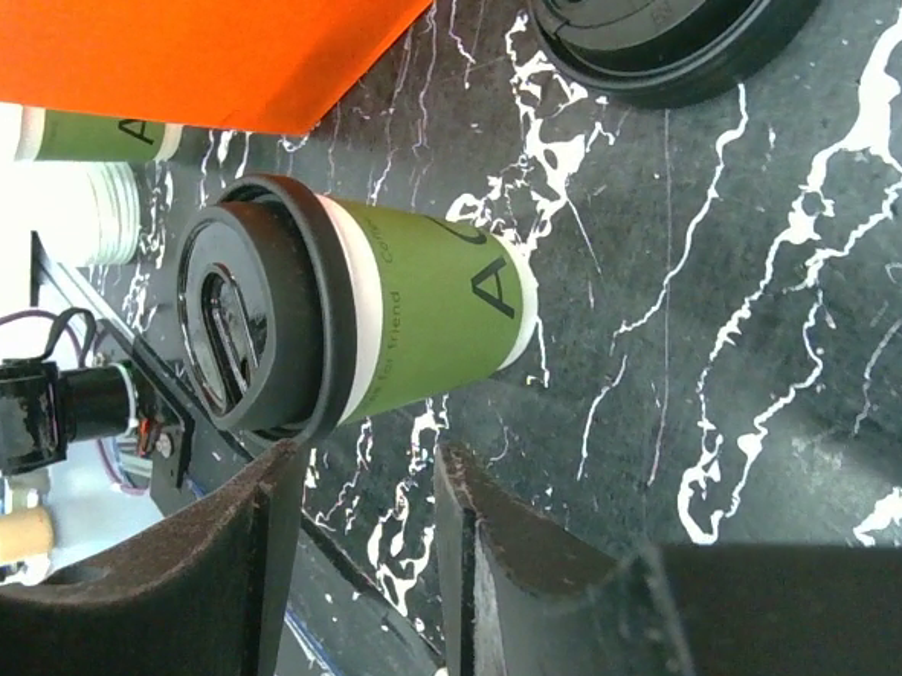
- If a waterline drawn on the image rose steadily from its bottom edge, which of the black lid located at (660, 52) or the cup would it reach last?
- the black lid
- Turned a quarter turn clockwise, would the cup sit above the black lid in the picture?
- yes
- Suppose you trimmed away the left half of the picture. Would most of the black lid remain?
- yes
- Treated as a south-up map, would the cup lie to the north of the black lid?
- yes
